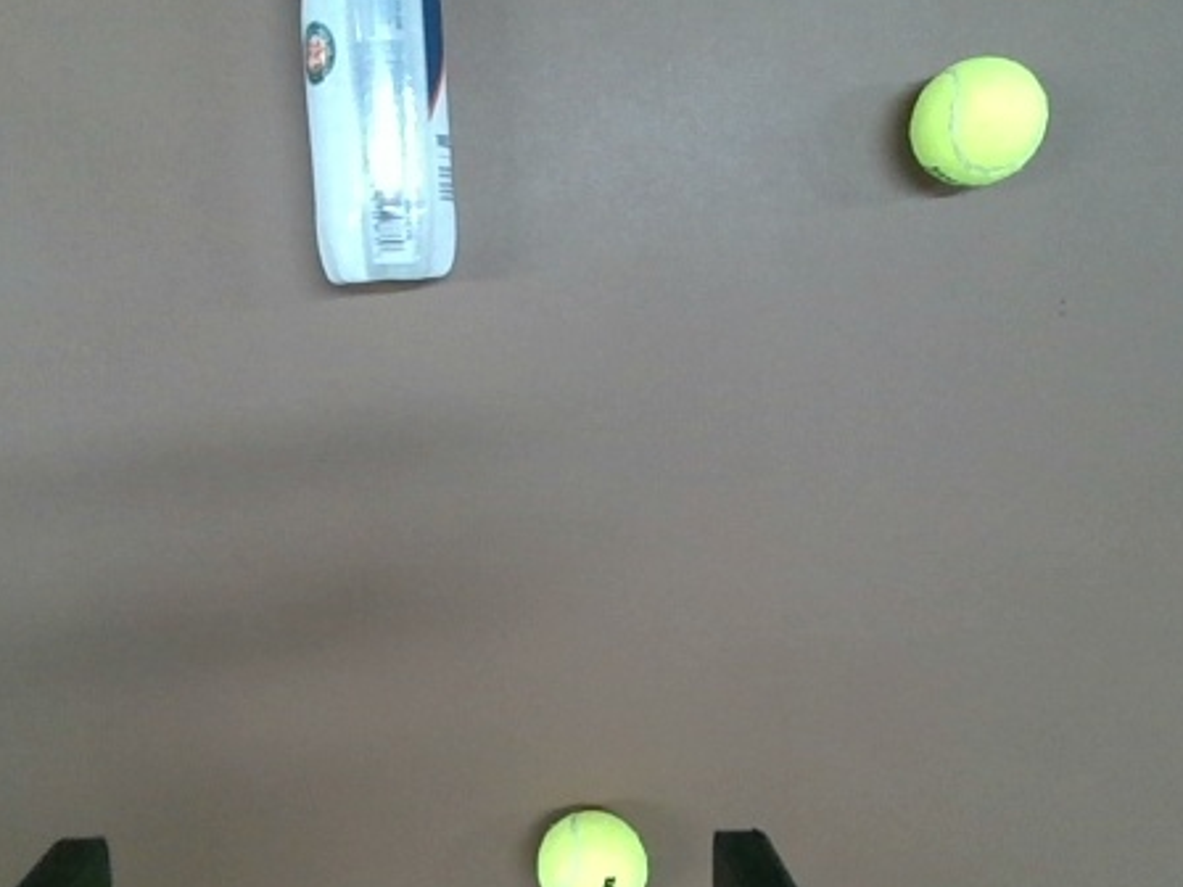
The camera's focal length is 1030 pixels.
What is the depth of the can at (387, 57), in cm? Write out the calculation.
Actual size ≈ 6.9 cm
Endpoints: (305, 64), (442, 54)
Size in the image = √((442 - 305)² + (64 - 54)²) = 137 px
Depth = focal length × actual size / size in the image = 1030 × 6.9 / 137 = 51.9 cm
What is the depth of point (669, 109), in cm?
57.3
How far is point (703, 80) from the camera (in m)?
0.570
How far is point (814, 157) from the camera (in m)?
0.579
